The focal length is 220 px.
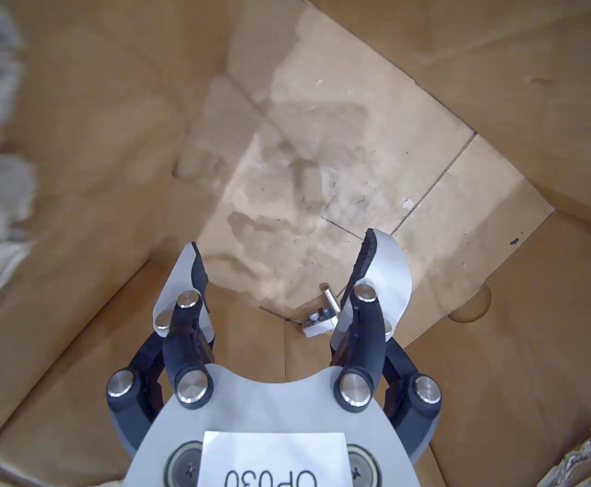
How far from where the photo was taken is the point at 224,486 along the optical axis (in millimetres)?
67
